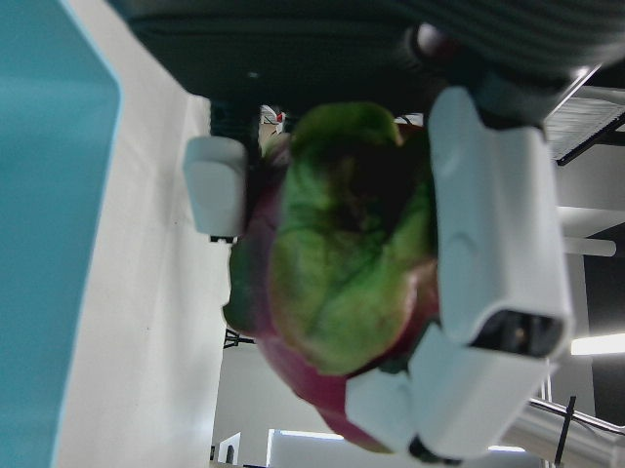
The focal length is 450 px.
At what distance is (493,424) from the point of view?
0.08 meters

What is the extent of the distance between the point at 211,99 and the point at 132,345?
57.9 centimetres

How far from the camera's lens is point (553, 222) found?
70mm

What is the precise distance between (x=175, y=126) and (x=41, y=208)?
486mm

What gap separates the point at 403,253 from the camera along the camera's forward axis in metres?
0.09

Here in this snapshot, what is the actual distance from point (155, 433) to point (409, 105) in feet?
2.58

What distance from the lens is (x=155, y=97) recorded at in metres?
0.62

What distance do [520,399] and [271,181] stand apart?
0.07 m

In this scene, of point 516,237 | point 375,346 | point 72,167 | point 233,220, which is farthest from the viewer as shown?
point 72,167

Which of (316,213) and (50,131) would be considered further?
(50,131)

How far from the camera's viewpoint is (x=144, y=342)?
65.5cm

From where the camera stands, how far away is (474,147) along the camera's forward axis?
0.239 ft

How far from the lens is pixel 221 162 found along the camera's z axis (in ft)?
0.38

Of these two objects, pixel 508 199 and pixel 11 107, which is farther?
pixel 11 107

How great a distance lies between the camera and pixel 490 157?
7.2cm

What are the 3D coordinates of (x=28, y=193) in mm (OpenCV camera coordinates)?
(-164, -22, 259)

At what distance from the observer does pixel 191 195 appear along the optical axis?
0.12m

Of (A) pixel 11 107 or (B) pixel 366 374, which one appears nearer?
(B) pixel 366 374

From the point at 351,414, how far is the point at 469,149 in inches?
2.45

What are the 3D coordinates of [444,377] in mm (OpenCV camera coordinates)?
(22, 24, 75)

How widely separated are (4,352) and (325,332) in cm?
22.4

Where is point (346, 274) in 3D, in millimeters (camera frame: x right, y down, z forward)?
(7, 9, 92)

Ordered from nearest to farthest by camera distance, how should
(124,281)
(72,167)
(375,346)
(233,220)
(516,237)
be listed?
(516,237) < (375,346) < (233,220) < (72,167) < (124,281)
